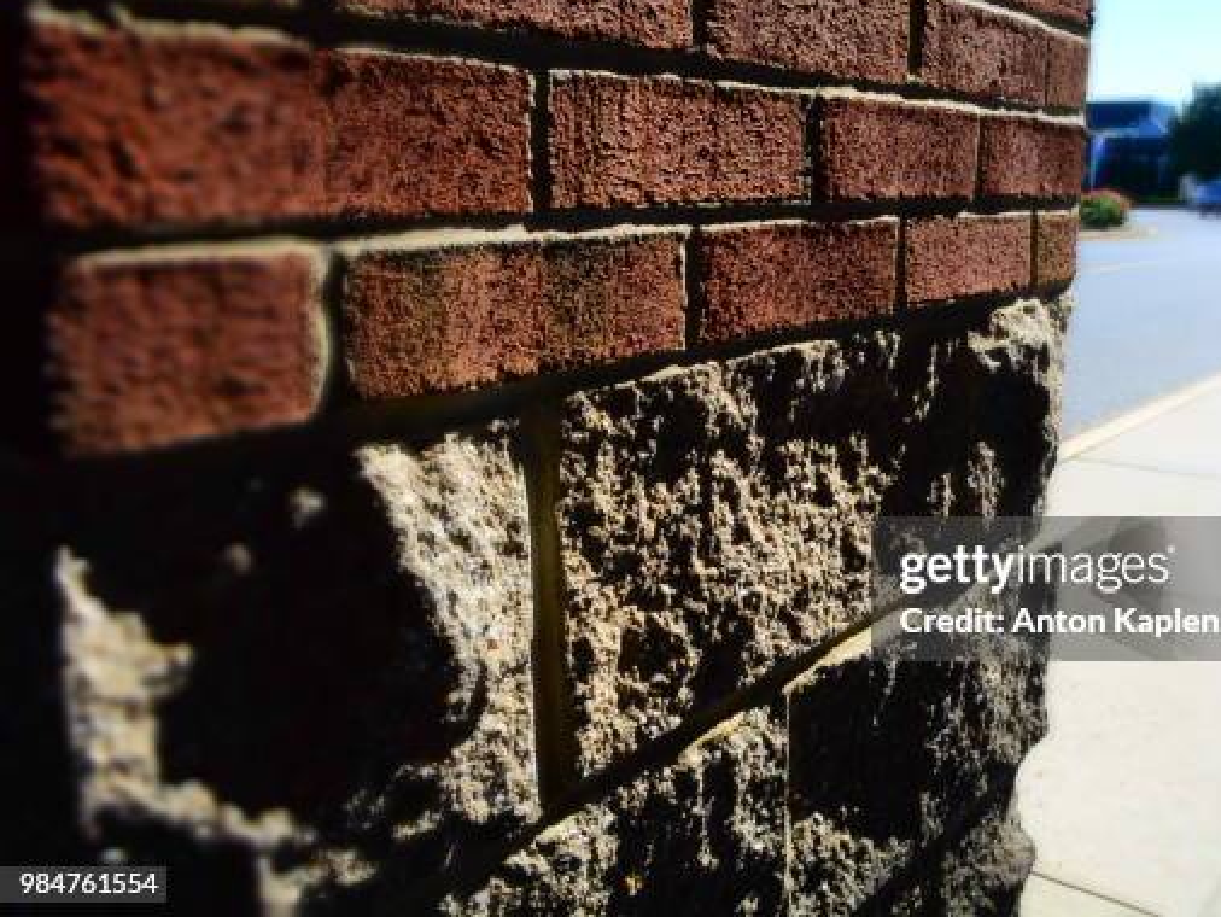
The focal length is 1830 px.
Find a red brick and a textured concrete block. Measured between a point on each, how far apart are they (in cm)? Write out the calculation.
Red brick: pixel (507, 310), depth ≈ 83.8 cm
Textured concrete block: pixel (775, 505), depth ≈ 98.2 cm
Difference in the image plane ≈ 15.8 cm
Depth difference = 98.2 − 83.8 = 14.4 cm
Total distance = √(difference in the image plane² + depth difference²) = √(15.8² + 14.4²) = 21.4 cm
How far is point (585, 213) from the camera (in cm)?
85.9
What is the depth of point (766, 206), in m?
0.93
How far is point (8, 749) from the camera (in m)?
0.75
